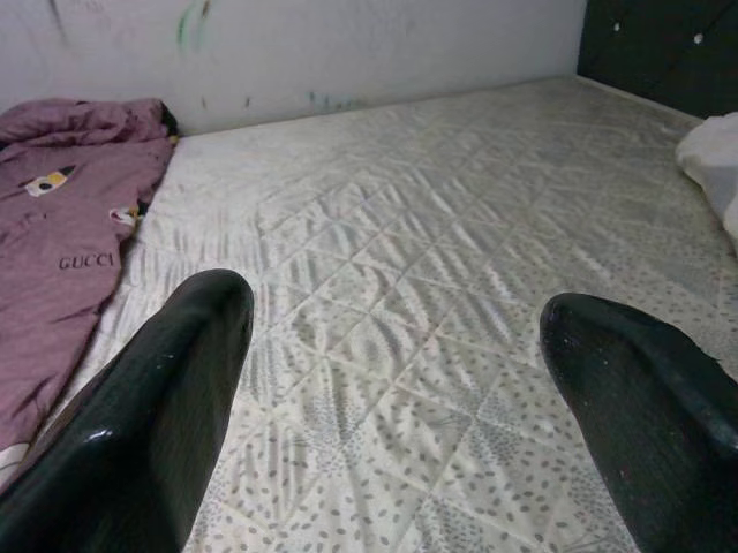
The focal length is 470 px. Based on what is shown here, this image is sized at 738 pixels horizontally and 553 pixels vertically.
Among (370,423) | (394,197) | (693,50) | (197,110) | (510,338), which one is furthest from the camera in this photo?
(197,110)

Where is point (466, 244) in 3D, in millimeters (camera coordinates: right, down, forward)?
(151, -50, 738)

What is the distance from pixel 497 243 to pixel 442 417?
0.343 m

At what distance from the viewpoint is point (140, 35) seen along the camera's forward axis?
1.156 meters

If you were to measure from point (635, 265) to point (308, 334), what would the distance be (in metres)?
0.471

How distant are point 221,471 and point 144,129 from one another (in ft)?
3.230

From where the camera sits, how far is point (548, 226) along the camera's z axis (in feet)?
2.507

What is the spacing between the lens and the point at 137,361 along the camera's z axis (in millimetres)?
66

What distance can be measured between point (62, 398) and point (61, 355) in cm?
6.5

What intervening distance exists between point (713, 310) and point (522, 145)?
22.85 inches

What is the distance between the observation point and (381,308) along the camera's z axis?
0.633m

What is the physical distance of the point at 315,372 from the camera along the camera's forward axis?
550 millimetres

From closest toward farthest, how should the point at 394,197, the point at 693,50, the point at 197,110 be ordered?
the point at 394,197, the point at 693,50, the point at 197,110

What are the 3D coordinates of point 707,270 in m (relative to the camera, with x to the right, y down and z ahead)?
(0.466, -0.009, 0.642)

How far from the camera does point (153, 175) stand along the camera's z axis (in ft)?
3.381

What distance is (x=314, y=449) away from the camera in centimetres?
46.8

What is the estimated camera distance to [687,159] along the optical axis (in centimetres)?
82.1

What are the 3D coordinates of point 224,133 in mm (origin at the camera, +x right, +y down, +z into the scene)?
(-397, -389, 1269)

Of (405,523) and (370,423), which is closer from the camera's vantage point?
(405,523)

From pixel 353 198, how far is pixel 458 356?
446mm

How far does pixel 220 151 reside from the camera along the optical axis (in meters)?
1.159

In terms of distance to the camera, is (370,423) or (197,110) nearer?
(370,423)

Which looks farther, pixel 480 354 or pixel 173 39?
pixel 173 39
